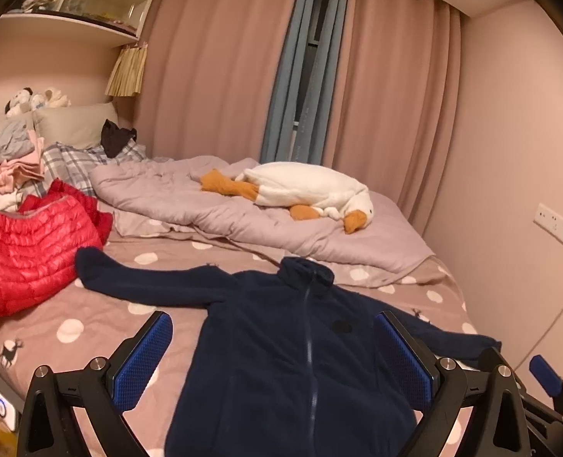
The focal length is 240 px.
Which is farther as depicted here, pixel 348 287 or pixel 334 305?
pixel 348 287

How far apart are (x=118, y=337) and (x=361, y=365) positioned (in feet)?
1.553

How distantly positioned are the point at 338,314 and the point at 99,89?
1.987 meters

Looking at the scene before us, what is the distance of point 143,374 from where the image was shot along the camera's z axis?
0.070 meters

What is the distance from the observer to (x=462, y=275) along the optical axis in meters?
1.041

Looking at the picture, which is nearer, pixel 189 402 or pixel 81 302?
pixel 189 402

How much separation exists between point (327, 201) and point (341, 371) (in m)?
0.651

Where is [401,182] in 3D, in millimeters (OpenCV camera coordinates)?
(807, -321, 1439)

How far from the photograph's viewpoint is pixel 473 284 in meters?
0.935

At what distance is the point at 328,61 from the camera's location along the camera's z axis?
1.180 meters

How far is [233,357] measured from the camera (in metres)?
0.363

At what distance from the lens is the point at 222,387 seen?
0.304 metres

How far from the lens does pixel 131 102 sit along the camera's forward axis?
133.4cm

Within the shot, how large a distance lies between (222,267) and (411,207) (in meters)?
1.404

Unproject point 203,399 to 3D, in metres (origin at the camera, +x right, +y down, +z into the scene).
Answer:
(-0.117, 0.257, 0.277)

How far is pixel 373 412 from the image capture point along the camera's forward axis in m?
0.283
